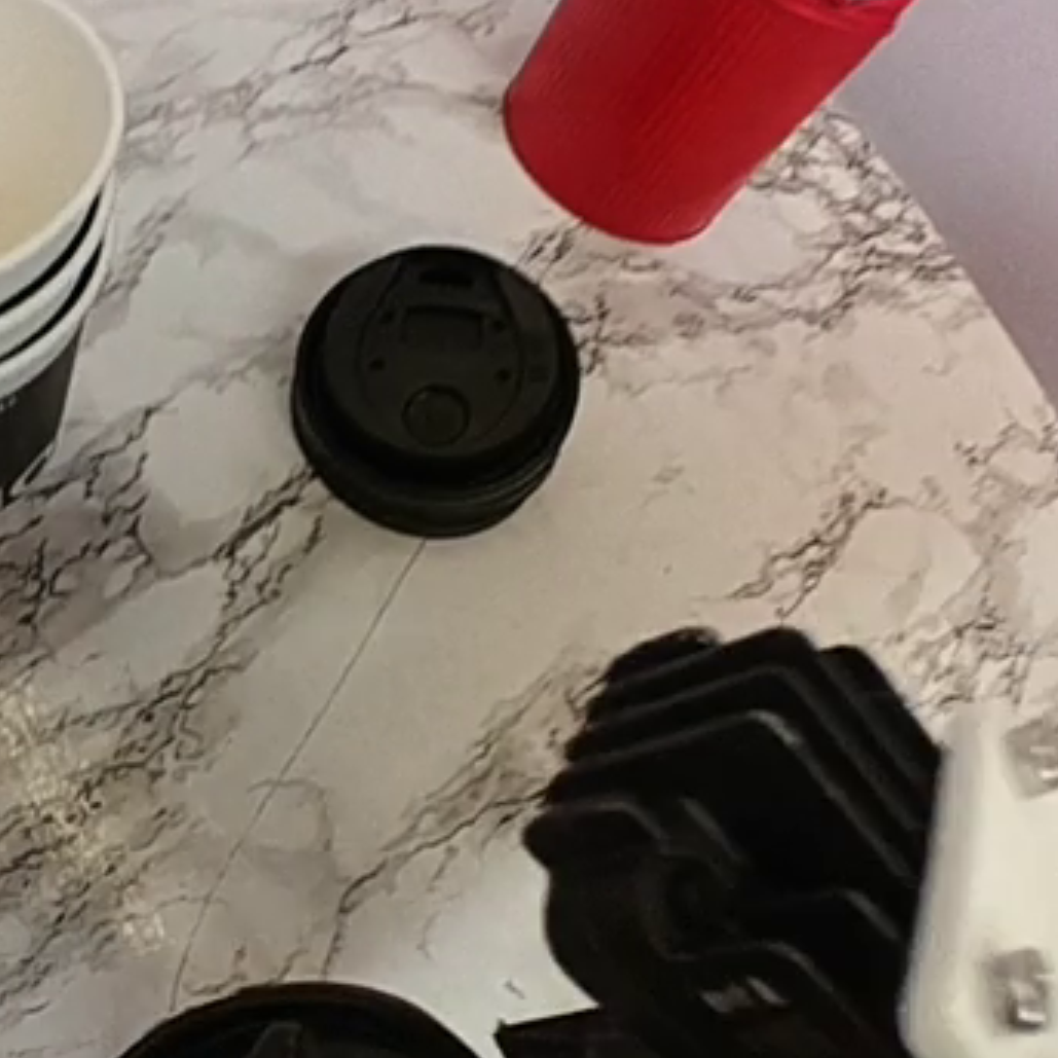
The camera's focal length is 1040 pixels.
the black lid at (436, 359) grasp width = 8.6 centimetres
